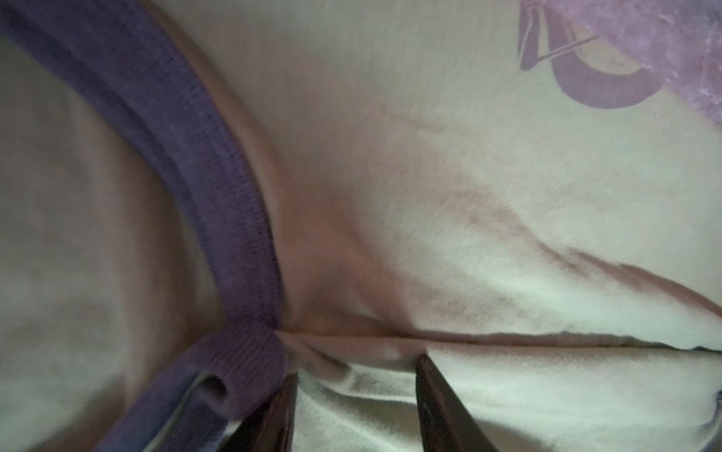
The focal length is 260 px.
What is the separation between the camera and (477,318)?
111 millimetres

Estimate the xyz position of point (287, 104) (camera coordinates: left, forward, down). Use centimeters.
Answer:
(2.6, 8.9, -4.0)

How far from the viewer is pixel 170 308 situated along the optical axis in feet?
0.281

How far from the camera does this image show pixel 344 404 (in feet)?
0.349

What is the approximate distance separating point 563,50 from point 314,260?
0.429ft

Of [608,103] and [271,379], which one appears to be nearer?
[271,379]

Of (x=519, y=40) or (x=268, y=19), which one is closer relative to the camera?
(x=268, y=19)

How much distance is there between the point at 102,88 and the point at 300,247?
7.2 cm

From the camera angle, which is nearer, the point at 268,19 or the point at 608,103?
the point at 268,19

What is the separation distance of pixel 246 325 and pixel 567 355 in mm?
136

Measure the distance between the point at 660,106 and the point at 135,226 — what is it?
8.77 inches

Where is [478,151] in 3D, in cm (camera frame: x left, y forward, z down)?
(-4.6, 10.2, -2.8)

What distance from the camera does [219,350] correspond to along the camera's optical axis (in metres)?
0.081

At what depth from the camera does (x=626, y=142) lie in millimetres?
119

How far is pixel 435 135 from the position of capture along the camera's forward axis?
99 mm

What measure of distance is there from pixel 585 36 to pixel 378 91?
96 mm

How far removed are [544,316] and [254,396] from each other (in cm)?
11.8

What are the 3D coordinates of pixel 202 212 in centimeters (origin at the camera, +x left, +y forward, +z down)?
(5.3, 8.5, -0.4)

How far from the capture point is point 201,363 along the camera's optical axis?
8.0cm

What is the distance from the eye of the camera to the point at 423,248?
104 millimetres

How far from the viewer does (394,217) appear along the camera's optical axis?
10.1cm
